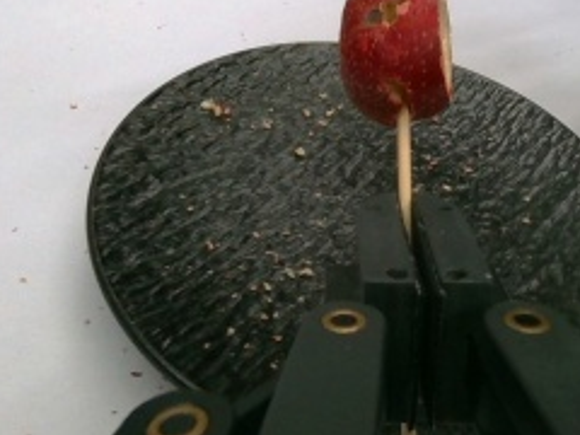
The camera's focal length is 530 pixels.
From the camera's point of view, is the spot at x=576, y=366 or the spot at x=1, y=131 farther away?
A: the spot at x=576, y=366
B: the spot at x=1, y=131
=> B
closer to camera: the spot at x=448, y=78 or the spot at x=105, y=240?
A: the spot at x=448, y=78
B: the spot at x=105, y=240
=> A
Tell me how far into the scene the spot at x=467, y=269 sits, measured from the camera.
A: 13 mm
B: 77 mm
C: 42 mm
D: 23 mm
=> B
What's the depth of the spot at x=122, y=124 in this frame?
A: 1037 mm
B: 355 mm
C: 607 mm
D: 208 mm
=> D
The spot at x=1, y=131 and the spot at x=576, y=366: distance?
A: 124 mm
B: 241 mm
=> B
